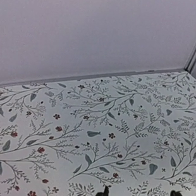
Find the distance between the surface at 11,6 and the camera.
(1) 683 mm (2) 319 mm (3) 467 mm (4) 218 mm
3
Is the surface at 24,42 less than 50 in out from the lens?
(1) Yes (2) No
1
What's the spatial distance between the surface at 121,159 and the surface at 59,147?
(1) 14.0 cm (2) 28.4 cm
1
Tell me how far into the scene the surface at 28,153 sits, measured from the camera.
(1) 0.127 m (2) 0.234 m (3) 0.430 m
3
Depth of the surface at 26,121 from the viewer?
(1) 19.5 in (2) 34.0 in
1
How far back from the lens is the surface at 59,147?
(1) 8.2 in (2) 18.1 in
2
